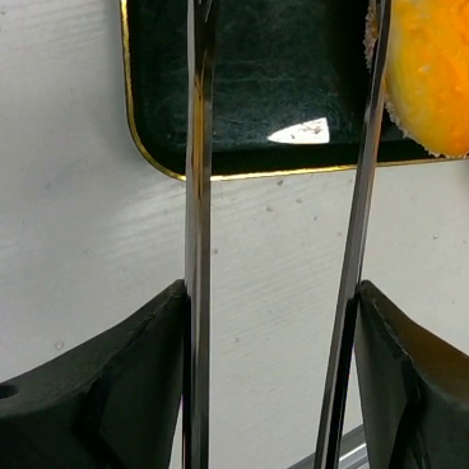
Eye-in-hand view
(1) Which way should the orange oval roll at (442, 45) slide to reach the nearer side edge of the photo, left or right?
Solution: right
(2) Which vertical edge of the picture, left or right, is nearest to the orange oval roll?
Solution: right
